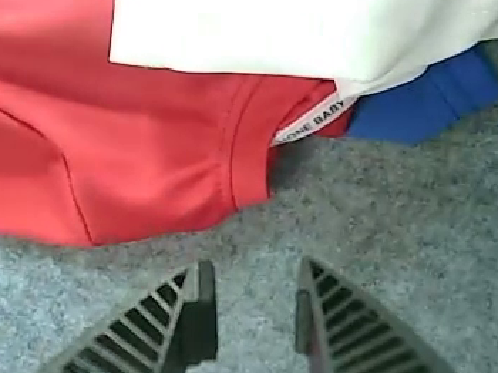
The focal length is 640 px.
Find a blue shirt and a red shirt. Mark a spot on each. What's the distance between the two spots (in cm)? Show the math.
Blue shirt: at (426, 100), depth ≈ 22.4 cm
Red shirt: at (14, 43), depth ≈ 20.5 cm
Offset in the image plane ≈ 13.7 cm
Depth offset = 22.4 − 20.5 = 1.9 cm
Total distance = √(offset in the image plane² + depth offset²) = √(13.7² + 1.9²) = 13.8 cm
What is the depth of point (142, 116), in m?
0.223
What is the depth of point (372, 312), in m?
0.114
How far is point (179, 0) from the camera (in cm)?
17.7
